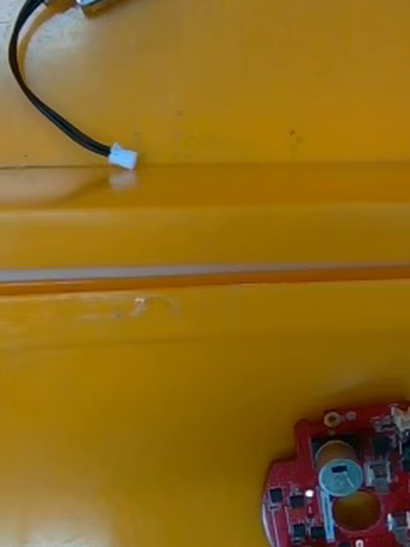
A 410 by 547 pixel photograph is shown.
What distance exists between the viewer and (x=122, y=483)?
25.3 centimetres

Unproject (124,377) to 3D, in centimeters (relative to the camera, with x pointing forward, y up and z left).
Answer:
(24.3, -3.9, 3.0)

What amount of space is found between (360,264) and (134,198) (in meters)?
0.062

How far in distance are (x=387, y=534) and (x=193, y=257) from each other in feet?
0.529

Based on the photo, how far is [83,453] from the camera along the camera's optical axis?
0.248 meters

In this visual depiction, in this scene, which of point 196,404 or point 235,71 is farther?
point 196,404

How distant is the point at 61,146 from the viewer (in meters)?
0.222

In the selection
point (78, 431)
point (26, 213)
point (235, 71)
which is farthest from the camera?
point (78, 431)

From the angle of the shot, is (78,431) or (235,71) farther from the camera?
(78,431)

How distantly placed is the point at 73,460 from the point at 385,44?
0.182 m

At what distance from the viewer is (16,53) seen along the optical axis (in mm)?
211

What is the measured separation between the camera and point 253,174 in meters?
0.219

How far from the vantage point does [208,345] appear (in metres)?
0.244

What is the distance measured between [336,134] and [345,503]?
0.462 feet

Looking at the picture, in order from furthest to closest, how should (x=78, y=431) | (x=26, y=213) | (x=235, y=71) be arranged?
1. (x=78, y=431)
2. (x=235, y=71)
3. (x=26, y=213)

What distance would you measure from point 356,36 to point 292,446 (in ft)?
0.481

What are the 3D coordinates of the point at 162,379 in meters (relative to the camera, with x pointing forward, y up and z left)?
(0.245, -0.040, 0.016)

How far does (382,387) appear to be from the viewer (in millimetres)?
256

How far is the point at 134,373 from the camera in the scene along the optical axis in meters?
0.243

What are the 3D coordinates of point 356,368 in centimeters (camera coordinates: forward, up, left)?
(25.3, -3.7, -5.7)

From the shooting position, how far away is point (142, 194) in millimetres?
182

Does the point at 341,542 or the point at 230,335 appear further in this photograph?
the point at 341,542

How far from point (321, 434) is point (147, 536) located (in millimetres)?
82
